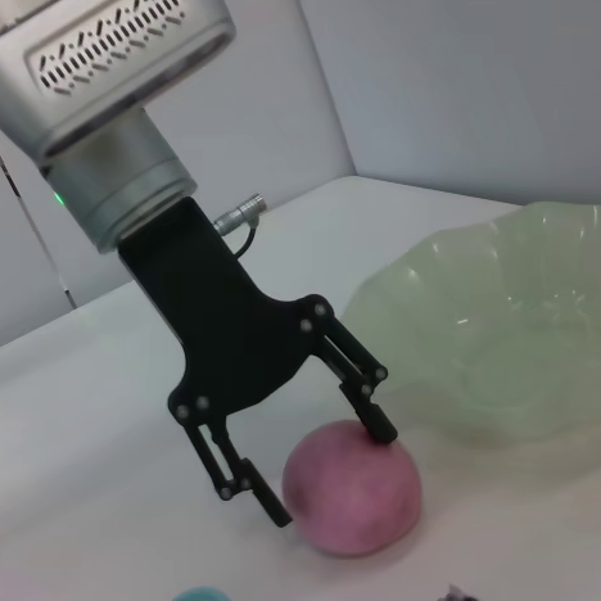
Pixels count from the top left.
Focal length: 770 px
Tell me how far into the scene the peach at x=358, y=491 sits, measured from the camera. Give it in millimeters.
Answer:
about 363 mm
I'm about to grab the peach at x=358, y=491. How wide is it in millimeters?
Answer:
about 64 mm
